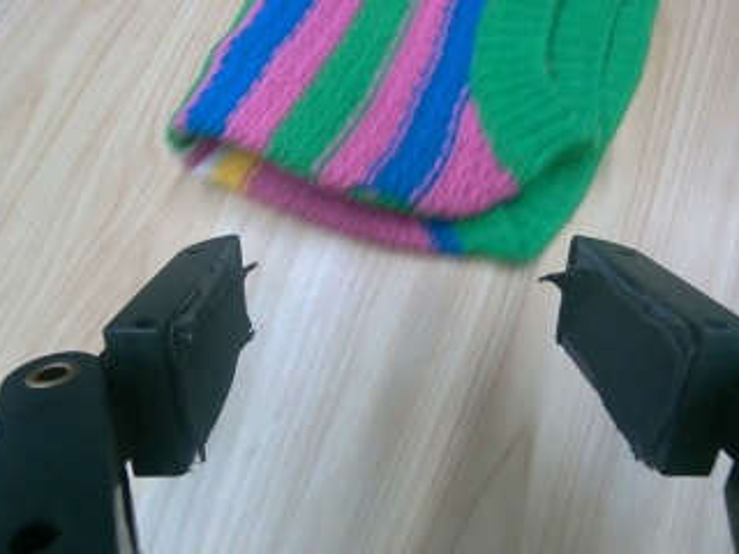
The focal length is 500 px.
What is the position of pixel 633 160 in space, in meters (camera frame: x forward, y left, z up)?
(0.154, -0.082, 0.036)

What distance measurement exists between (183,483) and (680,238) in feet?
0.52

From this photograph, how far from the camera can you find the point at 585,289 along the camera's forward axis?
0.315 feet

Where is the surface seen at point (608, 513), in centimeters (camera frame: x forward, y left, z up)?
(12.1, -5.8, -5.7)

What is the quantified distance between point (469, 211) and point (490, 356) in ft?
0.14

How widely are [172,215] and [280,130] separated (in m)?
0.05

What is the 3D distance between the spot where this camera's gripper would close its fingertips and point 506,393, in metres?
0.04

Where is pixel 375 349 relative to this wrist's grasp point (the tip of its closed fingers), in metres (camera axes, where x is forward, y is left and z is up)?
(0.032, 0.008, -0.015)

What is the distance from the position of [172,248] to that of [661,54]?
17.8 cm

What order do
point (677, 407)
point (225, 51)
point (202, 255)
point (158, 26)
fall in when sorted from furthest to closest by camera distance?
point (158, 26), point (225, 51), point (202, 255), point (677, 407)

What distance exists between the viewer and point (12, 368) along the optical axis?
0.534 ft

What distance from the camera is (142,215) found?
179 mm

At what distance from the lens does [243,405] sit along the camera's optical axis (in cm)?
14.4

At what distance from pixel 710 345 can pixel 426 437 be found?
8.0cm

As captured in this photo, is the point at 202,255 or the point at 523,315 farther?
the point at 523,315

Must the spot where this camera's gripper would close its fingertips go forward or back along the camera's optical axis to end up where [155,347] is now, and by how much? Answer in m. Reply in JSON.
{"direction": "back", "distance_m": 0.042}

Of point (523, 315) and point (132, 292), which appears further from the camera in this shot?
point (132, 292)

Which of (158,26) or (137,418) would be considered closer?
(137,418)

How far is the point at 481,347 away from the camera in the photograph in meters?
0.14

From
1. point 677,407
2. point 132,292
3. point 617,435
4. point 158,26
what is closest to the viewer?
point 677,407

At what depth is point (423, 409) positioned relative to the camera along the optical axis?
0.448 feet

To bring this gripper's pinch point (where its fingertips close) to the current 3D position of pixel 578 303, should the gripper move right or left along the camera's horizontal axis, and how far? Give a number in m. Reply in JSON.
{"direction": "right", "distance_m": 0.032}

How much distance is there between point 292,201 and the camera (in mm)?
166

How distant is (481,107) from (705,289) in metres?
0.09

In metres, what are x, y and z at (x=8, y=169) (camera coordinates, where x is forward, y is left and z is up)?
(0.201, 0.147, 0.044)

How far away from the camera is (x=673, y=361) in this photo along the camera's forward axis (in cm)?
7.3

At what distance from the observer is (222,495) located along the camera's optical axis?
0.446 feet
